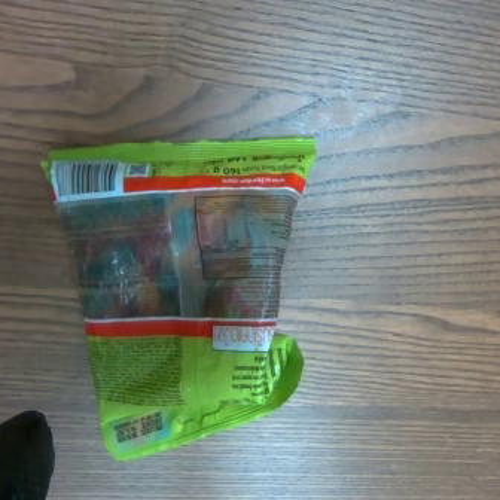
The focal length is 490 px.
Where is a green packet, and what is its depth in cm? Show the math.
Pixel: (176, 209)
Opposite edges: (176, 143), (238, 425)
Size in pixels = √((238 − 176)² + (425 − 143)²) = 289 px
Real size ≈ 15.4 cm
Depth = focal length × real size / size in pixels = 490 × 15.4 / 289 = 26.1 cm
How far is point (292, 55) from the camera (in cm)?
26.9
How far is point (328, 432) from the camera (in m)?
0.327
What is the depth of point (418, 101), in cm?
28.6
